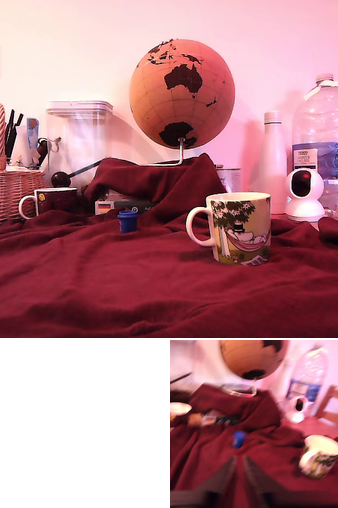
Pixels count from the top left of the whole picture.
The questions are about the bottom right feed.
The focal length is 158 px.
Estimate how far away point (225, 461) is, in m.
0.397
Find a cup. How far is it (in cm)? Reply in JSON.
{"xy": [320, 455], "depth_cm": 37.4}
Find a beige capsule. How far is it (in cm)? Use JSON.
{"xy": [194, 419], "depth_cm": 51.3}
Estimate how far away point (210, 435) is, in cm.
50.5
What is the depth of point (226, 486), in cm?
8.2
